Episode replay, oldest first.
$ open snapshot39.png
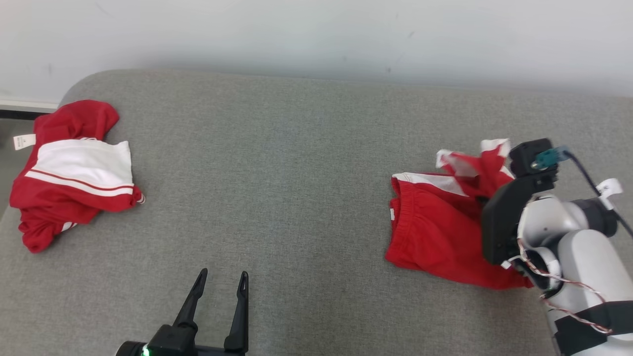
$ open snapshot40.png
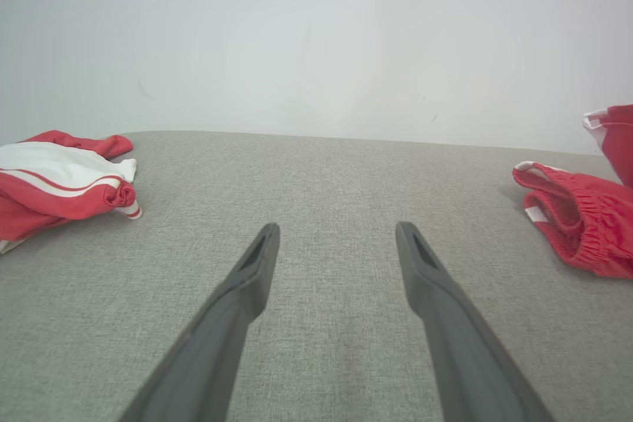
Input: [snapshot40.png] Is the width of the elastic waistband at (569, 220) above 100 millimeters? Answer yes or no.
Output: No
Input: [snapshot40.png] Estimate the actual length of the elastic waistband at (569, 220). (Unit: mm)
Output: I'd put the elastic waistband at (569, 220) at 109 millimeters.
